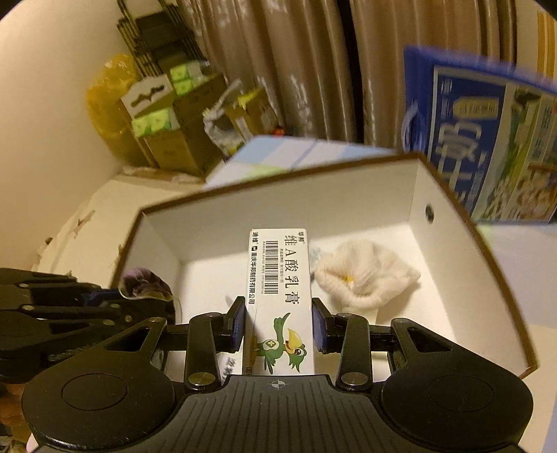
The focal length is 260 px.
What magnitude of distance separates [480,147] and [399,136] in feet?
3.937

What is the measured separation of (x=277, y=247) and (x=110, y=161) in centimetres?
166.4

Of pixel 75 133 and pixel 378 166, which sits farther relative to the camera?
pixel 75 133

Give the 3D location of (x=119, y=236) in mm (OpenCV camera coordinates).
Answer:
(-663, -18, 945)

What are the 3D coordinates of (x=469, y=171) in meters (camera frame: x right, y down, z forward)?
(0.229, -0.083, 0.242)

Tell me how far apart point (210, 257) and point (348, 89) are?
3.973 feet

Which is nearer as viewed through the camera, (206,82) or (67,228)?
(206,82)

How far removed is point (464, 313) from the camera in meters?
0.198

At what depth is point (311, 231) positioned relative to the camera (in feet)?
1.093

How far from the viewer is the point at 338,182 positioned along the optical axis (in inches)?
10.82

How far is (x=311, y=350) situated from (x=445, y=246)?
0.662 ft

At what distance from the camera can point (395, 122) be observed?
1181 mm

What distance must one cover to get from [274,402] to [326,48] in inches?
56.12

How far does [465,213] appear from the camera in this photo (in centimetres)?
18.5

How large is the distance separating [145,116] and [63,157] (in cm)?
68.6

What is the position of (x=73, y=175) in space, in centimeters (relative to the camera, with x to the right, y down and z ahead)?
(-121.6, -38.7, 115.2)

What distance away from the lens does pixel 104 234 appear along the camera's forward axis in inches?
38.89

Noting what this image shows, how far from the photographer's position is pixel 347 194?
0.288 metres

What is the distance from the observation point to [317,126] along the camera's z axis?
4.939ft

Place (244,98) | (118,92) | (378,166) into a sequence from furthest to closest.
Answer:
(118,92)
(244,98)
(378,166)

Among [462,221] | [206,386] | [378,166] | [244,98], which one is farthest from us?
[244,98]

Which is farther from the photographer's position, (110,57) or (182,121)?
(110,57)

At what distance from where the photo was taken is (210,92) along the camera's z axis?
40.98 inches
